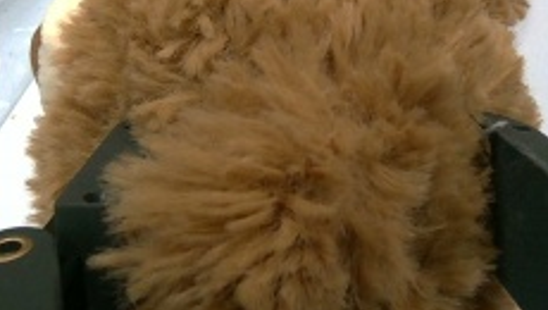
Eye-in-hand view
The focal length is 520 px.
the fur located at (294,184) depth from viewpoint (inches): 2.7
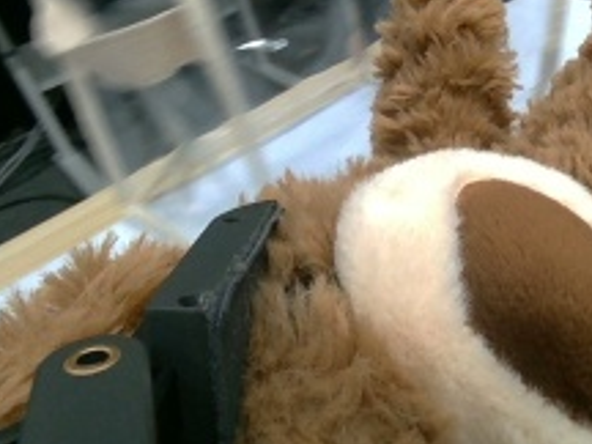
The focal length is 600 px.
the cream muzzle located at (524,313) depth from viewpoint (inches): 2.8
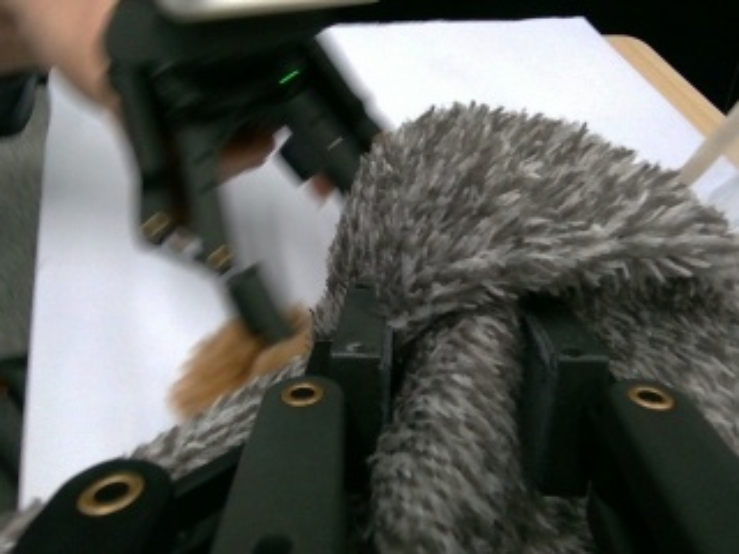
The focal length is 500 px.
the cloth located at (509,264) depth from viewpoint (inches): 3.1
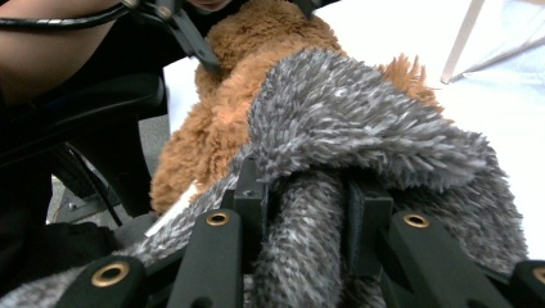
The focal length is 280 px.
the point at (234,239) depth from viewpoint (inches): 2.4
